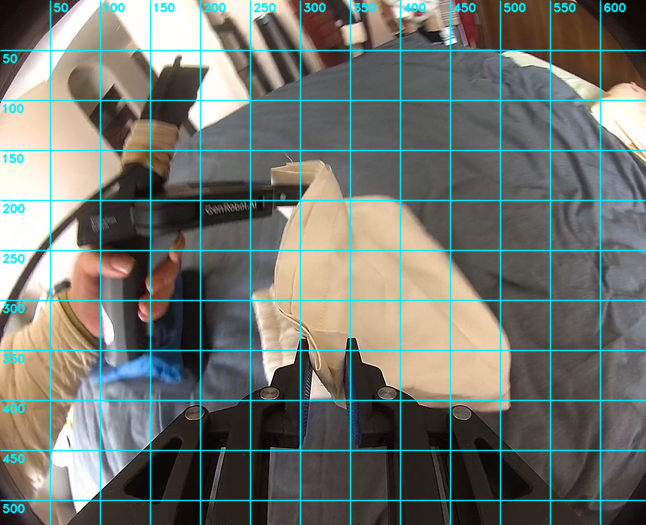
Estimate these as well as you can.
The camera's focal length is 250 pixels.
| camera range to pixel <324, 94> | 0.669 metres. |
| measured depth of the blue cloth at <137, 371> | 0.238 metres. |
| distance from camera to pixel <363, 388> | 0.081 metres. |
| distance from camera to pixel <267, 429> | 0.064 metres. |
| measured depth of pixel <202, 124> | 1.468 metres. |
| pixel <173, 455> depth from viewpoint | 0.049 metres. |
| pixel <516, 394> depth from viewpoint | 0.142 metres. |
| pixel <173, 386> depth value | 0.265 metres. |
